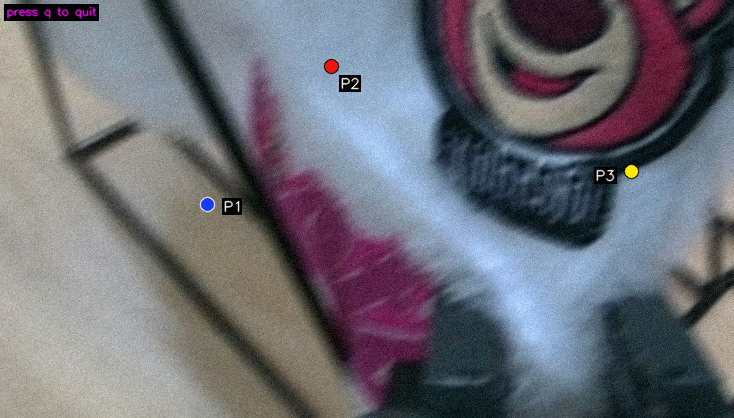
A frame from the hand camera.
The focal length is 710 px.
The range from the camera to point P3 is eight centimetres.
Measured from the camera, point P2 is nine centimetres away.
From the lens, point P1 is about twenty-six centimetres away.
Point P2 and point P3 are four centimetres apart.
